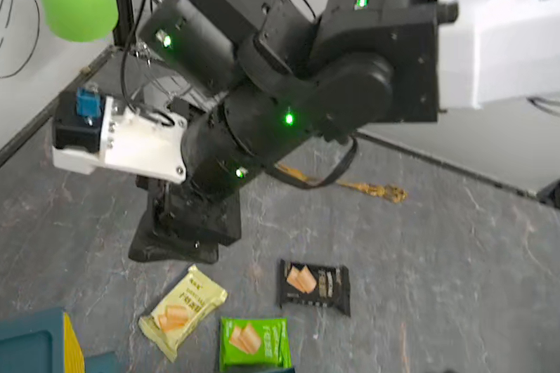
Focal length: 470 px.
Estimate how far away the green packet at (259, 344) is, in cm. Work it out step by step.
Physical size ~ 7.0 cm
Endpoints: (220, 344), (288, 344)
Apparent size = 288 - 220 = 68 px
Distance = focal length * physical size / apparent size = 470 * 7.0 / 68 = 48.4 cm
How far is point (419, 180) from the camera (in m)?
0.65
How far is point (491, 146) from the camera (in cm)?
68.6
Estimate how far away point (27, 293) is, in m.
0.52
